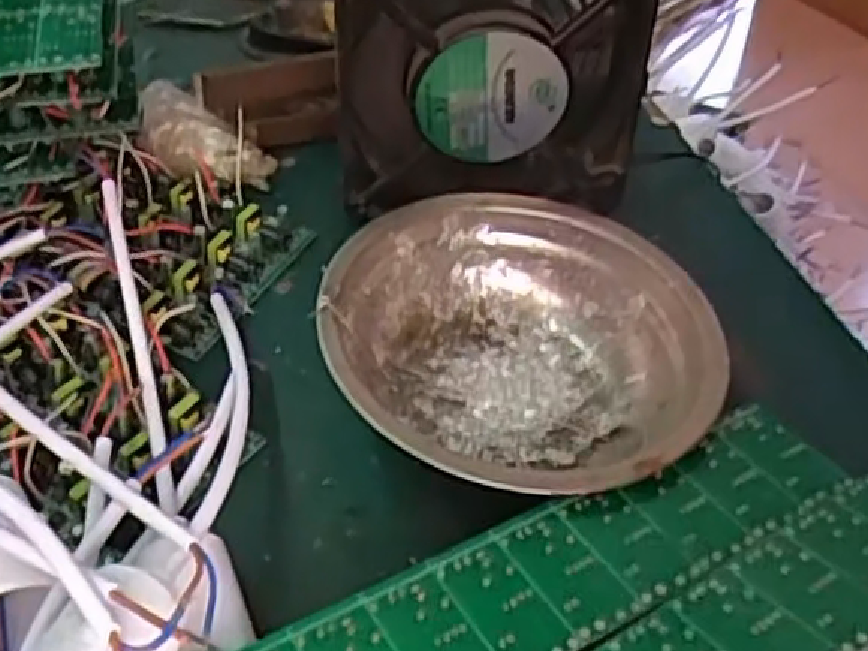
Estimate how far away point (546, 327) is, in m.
0.314
